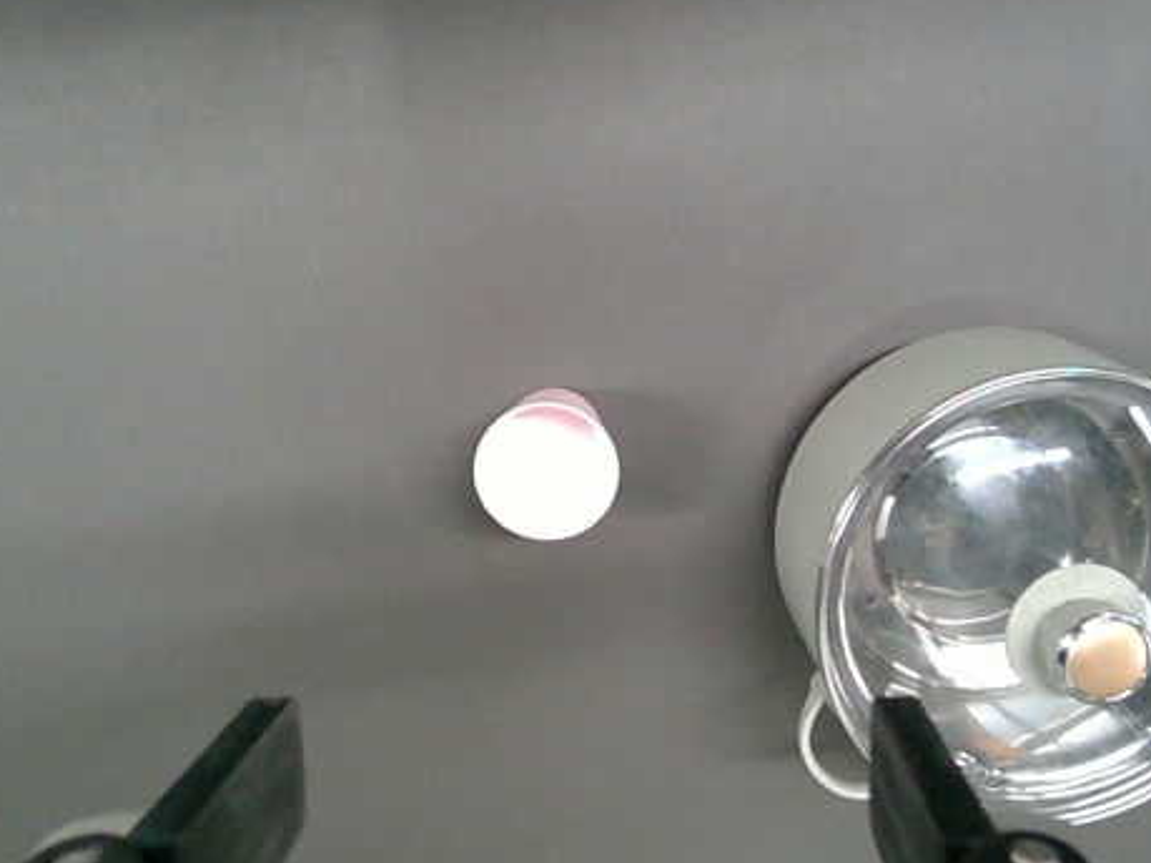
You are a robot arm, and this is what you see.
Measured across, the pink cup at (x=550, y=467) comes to 7.9 centimeters.
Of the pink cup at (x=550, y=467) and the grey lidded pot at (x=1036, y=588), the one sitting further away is the pink cup.
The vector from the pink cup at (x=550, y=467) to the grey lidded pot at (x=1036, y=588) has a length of 24.9 centimeters.
